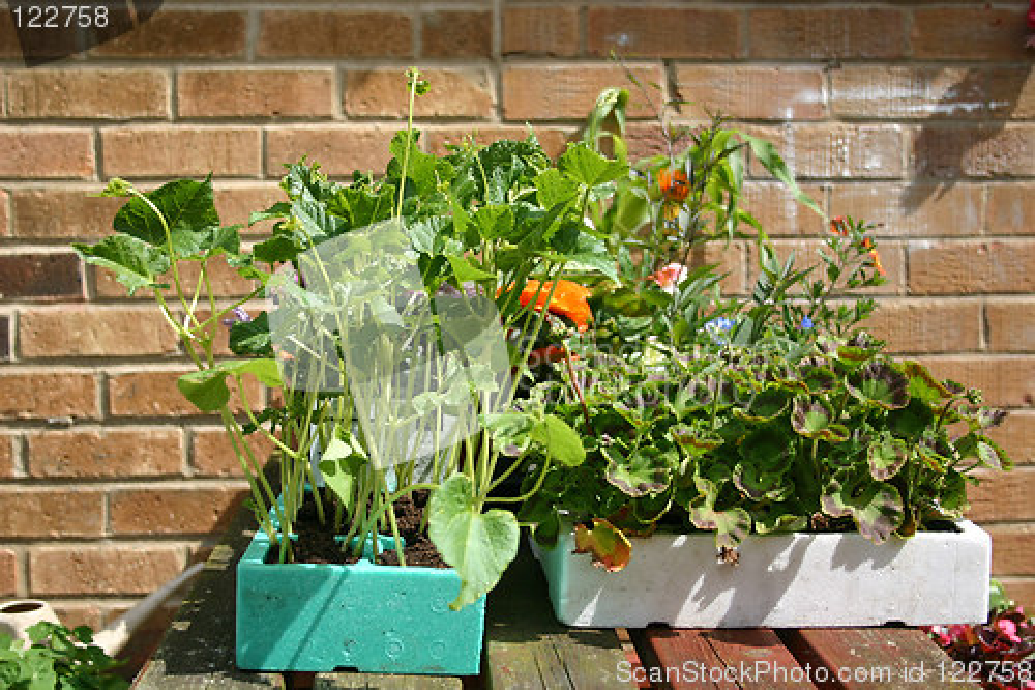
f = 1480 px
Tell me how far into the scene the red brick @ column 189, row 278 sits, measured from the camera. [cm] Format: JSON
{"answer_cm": 217}
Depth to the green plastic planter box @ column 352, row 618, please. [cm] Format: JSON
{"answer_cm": 143}
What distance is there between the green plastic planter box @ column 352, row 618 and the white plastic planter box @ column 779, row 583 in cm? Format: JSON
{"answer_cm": 46}
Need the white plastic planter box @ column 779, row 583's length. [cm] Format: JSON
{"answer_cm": 46}
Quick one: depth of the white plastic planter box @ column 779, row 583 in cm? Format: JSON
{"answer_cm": 158}
